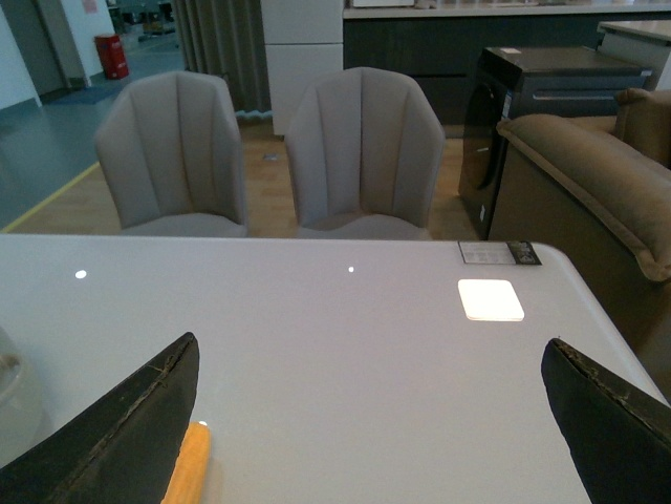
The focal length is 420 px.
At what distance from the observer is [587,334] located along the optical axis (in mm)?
610

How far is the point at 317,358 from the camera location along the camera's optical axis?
1.865 ft

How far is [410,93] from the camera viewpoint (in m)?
1.117

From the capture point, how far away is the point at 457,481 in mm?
424

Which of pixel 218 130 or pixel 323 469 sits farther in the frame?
pixel 218 130

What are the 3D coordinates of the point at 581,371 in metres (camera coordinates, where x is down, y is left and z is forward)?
(0.024, -0.051, 0.086)

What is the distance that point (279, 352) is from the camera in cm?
57.8

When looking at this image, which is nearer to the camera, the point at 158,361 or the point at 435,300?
the point at 158,361

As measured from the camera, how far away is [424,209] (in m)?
1.202

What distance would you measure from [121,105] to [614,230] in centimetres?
135.2

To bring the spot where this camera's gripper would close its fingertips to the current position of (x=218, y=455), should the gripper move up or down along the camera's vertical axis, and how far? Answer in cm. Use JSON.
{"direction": "down", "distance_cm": 18.7}

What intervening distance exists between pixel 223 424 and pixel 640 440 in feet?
1.530

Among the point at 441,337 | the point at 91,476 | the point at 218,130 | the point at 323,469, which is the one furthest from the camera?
the point at 218,130

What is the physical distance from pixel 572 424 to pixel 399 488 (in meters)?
0.384

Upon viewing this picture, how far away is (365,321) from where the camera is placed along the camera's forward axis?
2.071 feet

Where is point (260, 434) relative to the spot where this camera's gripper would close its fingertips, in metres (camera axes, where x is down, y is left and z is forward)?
(0.175, 0.092, 0.364)

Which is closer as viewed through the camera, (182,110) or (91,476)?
(91,476)

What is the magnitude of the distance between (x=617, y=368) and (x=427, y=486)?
32.6cm

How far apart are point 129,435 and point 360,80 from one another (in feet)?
3.895

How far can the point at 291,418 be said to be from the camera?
484 millimetres

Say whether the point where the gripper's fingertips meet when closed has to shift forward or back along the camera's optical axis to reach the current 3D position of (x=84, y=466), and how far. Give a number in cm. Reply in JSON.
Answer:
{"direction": "back", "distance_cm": 3.9}

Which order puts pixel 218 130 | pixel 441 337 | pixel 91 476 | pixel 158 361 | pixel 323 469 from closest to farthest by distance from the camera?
1. pixel 91 476
2. pixel 158 361
3. pixel 323 469
4. pixel 441 337
5. pixel 218 130

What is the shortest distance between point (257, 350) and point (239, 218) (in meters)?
0.785

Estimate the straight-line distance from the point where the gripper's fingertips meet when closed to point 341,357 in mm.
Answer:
484

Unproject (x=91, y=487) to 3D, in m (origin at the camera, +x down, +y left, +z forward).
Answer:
(0.035, 0.037, 0.063)

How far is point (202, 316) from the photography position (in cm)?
64.4

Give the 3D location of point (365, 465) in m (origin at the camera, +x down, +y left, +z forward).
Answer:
(0.219, -0.031, 0.436)
